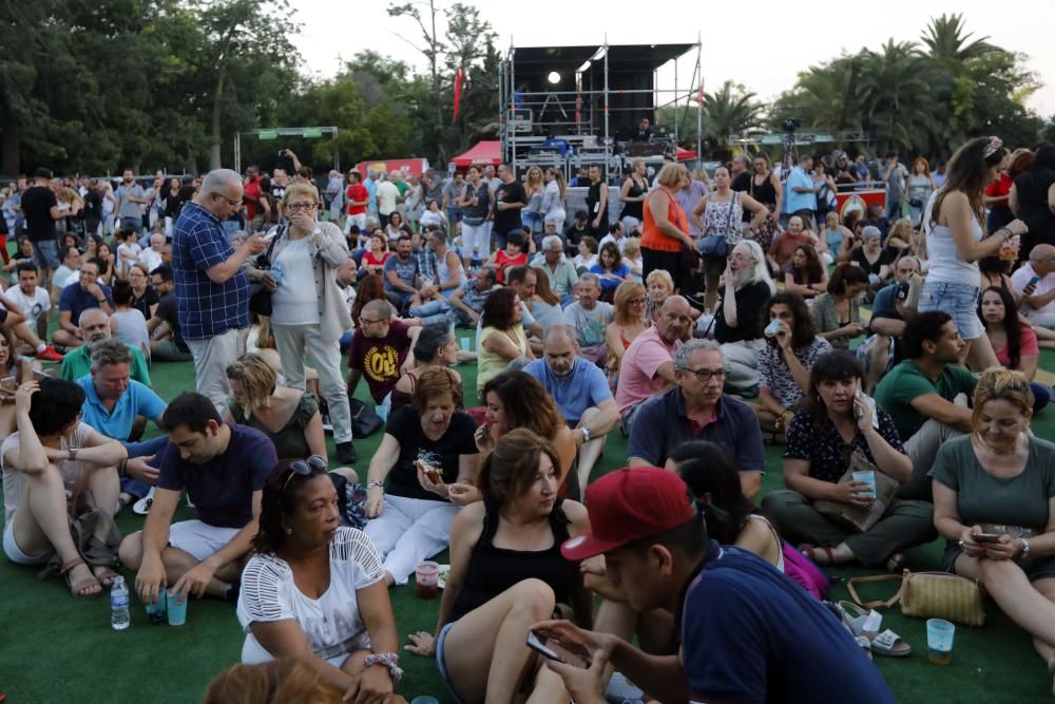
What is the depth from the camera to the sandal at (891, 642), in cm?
399.2
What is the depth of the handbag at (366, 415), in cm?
730.1
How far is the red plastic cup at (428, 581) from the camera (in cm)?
463.7
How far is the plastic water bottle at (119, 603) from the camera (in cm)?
441.0
